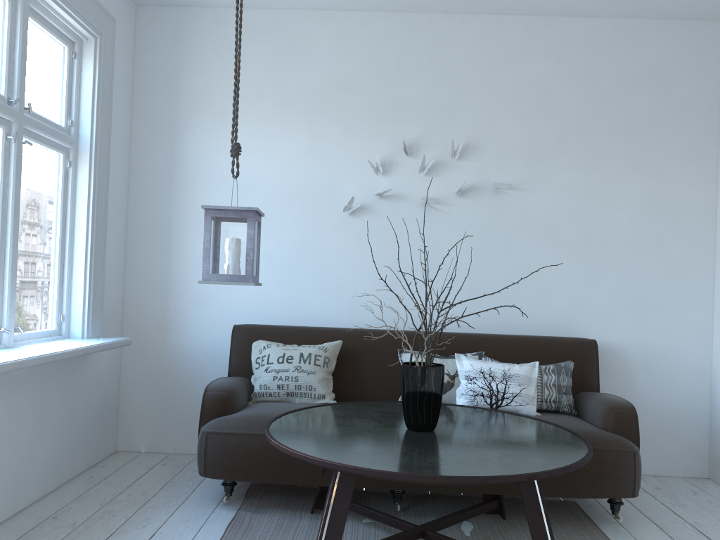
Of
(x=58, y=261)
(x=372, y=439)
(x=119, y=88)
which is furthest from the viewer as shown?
(x=119, y=88)

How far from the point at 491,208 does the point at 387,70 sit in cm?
108

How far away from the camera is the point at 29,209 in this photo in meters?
2.97

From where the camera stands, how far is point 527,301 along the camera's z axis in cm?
385

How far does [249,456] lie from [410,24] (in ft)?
8.99

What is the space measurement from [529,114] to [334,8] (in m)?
1.38

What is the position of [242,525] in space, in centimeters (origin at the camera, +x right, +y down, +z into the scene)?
(-52, 107, 273)

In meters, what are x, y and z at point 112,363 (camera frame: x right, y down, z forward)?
(-1.51, 0.50, 3.79)

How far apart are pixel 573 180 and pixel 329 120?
1.56 meters

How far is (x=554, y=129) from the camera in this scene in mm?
3860

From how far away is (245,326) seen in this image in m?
3.69

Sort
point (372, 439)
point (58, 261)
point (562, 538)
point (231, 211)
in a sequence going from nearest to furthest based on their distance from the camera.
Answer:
1. point (372, 439)
2. point (231, 211)
3. point (562, 538)
4. point (58, 261)

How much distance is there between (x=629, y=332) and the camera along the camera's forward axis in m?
3.83

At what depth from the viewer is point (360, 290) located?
12.7 feet

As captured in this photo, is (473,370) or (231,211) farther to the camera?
(473,370)

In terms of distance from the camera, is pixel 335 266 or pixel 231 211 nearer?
pixel 231 211

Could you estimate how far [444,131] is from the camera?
12.7 feet

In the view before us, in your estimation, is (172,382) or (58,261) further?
(172,382)

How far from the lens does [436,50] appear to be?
3.88m

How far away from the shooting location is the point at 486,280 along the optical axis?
3859 millimetres

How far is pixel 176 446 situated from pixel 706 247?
11.5 feet

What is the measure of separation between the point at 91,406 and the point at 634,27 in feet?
13.0

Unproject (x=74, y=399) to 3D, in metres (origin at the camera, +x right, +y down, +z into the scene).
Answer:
(-1.52, 0.63, 3.33)
